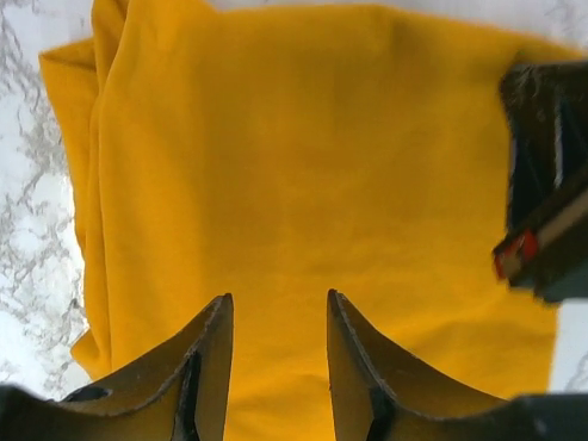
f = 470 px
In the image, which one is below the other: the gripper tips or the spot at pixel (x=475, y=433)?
The spot at pixel (x=475, y=433).
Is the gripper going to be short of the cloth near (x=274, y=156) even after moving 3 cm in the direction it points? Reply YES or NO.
YES.
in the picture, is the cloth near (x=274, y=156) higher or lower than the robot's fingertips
Higher.
